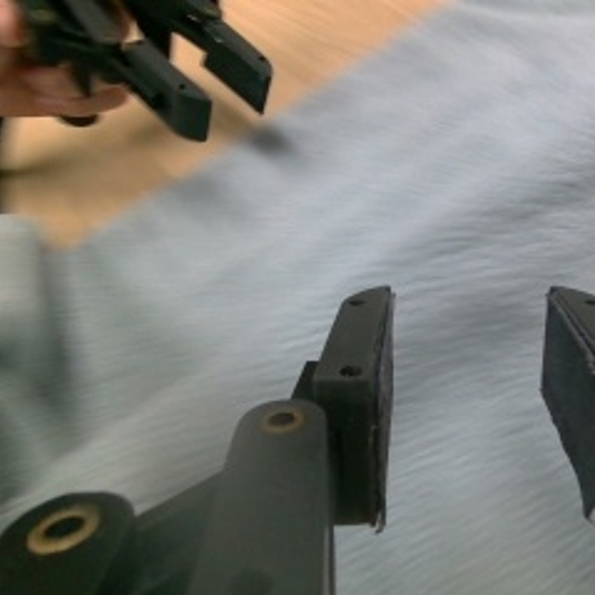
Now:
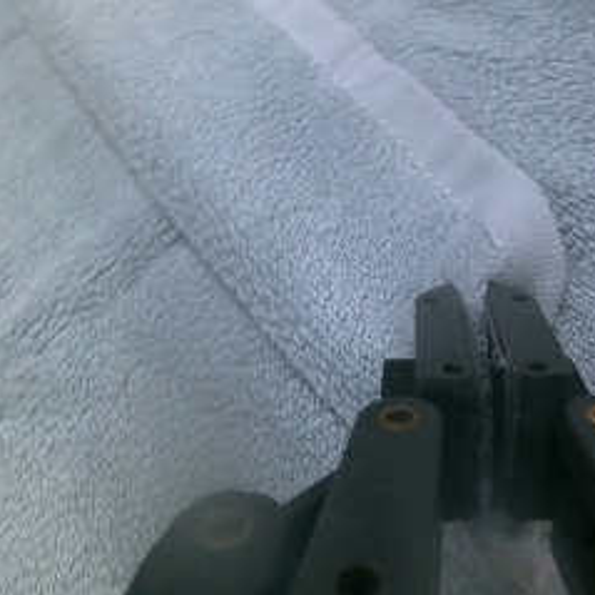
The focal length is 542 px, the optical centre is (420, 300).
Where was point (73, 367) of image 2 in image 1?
hidden
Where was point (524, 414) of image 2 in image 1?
on the gripper
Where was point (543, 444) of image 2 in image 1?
on the gripper
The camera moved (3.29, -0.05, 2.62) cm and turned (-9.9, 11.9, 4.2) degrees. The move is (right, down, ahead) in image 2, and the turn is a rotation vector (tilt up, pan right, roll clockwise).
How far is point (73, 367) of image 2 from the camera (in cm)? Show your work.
Same point in image 1: hidden, so can't triangulate
Estimated depth ≈ 14.2 cm
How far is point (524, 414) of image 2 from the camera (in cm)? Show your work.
Same point in image 1: it moves with the camera, so can't triangulate
Estimated depth ≈ 7.8 cm
